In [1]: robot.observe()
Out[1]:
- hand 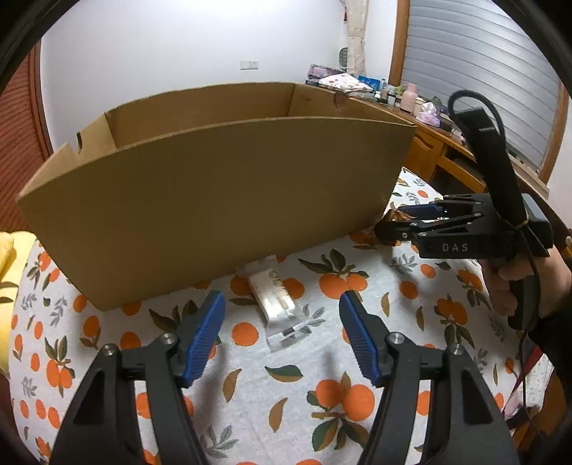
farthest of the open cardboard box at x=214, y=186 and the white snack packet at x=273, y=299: the white snack packet
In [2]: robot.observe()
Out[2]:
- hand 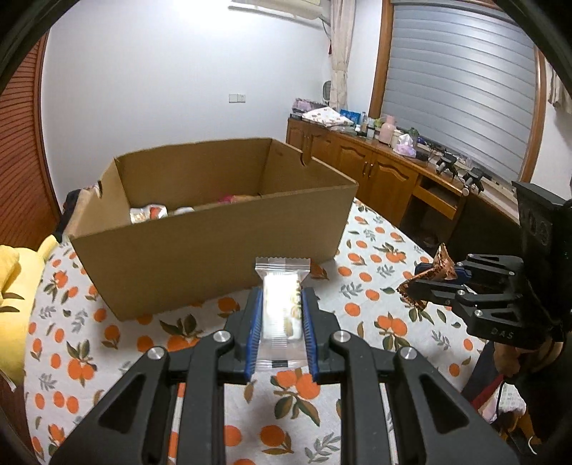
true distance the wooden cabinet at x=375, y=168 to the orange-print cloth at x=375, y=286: 1360 millimetres
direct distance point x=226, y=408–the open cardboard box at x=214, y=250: 148 millimetres
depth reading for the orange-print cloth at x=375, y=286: 288 millimetres
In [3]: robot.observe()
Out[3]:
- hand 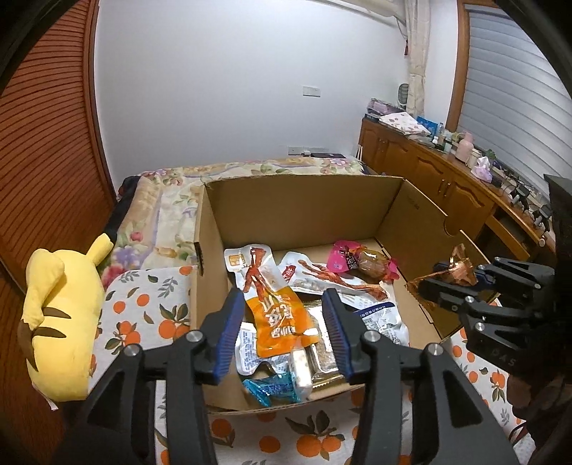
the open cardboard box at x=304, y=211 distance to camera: 310 millimetres
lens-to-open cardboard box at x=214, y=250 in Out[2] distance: 199 millimetres
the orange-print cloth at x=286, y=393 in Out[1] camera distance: 116 millimetres
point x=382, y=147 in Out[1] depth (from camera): 154 millimetres
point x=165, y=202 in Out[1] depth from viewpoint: 106 millimetres
